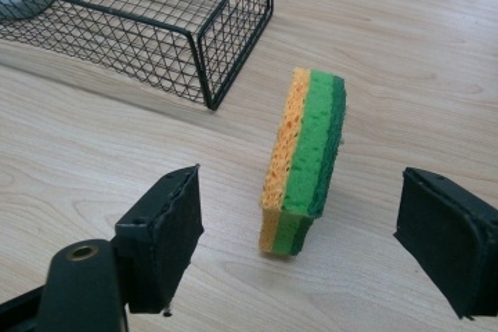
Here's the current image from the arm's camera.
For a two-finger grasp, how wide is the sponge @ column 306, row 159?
1.0 inches
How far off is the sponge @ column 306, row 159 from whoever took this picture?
4.8 inches
